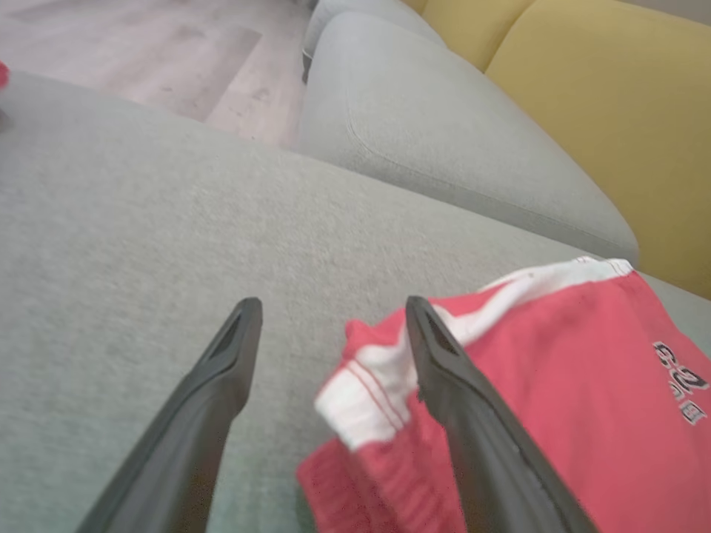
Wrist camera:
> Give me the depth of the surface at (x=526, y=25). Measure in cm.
about 124.2 cm
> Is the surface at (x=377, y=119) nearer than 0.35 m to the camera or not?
no
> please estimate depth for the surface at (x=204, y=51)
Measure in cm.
about 142.3 cm
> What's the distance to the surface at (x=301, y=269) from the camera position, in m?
about 0.186 m
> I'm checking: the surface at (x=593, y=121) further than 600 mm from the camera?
yes
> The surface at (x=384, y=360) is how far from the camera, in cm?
about 10.0 cm
